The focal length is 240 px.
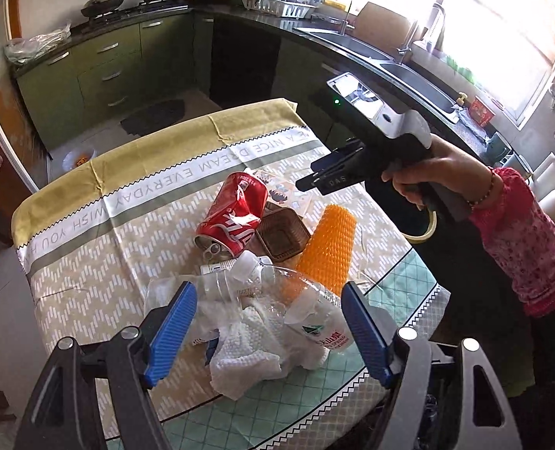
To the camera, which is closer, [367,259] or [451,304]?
[367,259]

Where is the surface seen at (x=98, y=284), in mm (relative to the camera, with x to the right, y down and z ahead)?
(-245, 82, 256)

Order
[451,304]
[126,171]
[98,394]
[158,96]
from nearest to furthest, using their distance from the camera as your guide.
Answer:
[98,394] < [126,171] < [451,304] < [158,96]

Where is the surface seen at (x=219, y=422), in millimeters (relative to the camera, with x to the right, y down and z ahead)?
(-66, 234, 205)

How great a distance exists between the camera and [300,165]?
1.445 ft

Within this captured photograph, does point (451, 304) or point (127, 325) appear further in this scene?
point (451, 304)

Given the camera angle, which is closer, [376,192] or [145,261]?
[145,261]

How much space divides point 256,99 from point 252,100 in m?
0.04

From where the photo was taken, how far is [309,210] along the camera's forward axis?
0.39m

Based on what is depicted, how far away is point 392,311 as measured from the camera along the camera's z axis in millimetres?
323

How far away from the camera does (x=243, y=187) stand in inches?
11.99

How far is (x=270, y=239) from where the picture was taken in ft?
1.04

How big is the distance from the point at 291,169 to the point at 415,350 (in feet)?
1.28

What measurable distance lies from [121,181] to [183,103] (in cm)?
162.7

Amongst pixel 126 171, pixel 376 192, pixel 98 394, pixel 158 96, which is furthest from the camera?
pixel 158 96

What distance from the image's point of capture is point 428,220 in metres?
0.53

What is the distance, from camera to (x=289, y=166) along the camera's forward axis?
1.422ft

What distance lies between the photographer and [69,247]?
267mm

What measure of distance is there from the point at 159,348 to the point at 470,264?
3.536 ft

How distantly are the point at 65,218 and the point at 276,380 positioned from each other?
410 millimetres

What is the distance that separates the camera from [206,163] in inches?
15.68

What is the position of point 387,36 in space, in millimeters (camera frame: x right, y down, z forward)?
(601, -999, 879)

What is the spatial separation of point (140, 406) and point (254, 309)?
215 millimetres
